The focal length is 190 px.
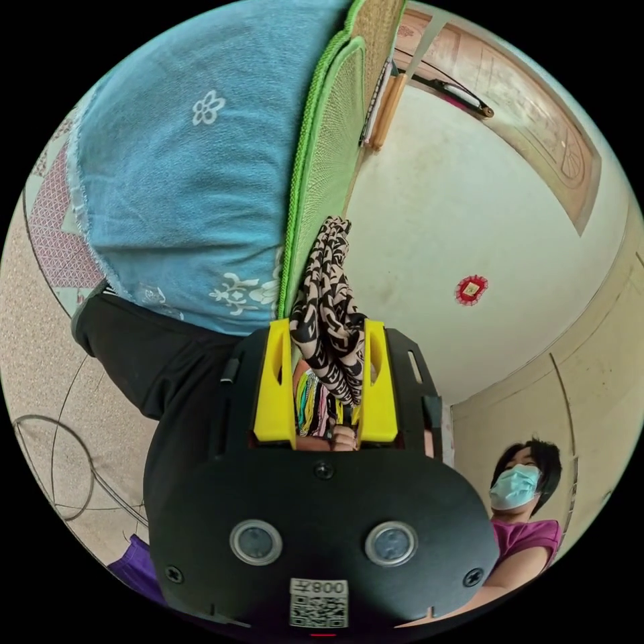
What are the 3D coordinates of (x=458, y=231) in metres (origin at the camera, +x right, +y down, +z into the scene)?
(0.925, -0.653, 1.008)

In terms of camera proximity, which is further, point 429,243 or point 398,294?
point 398,294

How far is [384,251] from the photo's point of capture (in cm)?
127.1

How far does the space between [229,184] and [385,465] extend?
175mm

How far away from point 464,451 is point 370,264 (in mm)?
3434

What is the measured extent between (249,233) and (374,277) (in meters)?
1.43

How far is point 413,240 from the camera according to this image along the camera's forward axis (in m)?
1.15

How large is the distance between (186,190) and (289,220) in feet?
0.28

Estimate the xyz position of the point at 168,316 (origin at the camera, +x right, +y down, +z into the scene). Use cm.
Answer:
(-26.0, -1.7, 24.8)

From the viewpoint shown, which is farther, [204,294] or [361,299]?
[361,299]

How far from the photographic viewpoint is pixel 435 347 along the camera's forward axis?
192.6 cm

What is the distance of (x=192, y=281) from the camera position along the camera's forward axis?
0.17 meters

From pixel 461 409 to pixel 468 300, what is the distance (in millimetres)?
2623

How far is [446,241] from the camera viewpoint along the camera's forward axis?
1.09 metres

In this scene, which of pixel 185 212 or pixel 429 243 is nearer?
pixel 185 212

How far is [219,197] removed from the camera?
10.6 cm

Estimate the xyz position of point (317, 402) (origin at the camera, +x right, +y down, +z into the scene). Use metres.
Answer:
(-0.045, 0.482, 1.142)

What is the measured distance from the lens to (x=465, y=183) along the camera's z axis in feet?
2.49

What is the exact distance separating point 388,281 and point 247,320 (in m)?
1.42

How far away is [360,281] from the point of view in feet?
4.95

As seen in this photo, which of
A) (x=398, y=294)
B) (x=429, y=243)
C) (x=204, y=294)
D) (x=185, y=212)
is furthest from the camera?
(x=398, y=294)

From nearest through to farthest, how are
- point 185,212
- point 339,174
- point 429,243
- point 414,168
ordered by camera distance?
point 185,212, point 339,174, point 414,168, point 429,243

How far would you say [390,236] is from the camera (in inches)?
46.25
